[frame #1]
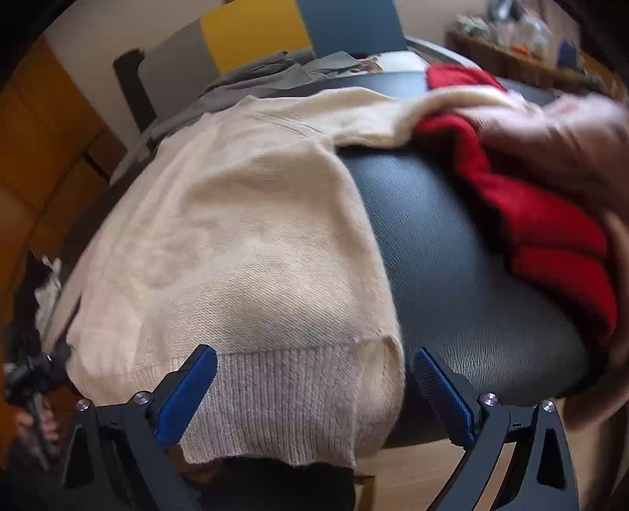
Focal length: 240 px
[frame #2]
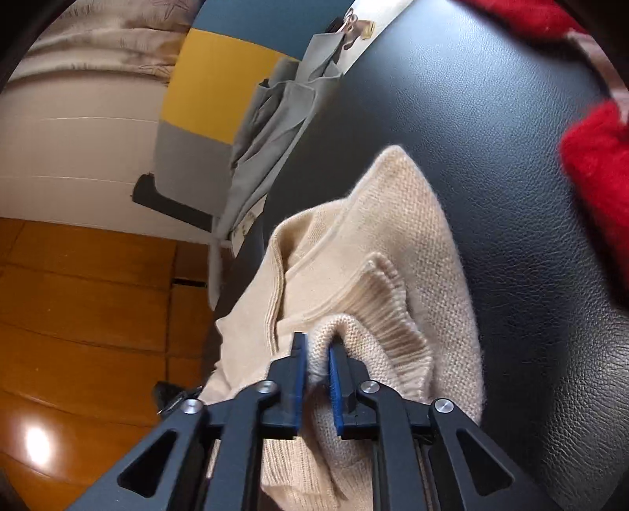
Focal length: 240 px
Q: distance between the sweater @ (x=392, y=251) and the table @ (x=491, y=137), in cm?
8.6 cm
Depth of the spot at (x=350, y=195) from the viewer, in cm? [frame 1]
16.3 cm
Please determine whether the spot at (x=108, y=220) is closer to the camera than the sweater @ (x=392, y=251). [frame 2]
nope
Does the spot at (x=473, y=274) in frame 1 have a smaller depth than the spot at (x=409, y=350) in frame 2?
nope
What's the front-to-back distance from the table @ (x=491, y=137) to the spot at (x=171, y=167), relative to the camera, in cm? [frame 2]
74.3 cm
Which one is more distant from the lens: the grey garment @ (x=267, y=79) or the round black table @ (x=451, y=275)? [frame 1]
the grey garment
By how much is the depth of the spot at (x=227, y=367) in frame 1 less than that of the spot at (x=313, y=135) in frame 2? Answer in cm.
14.3 cm
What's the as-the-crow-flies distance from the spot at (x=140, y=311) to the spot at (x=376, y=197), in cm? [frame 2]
142.2 cm
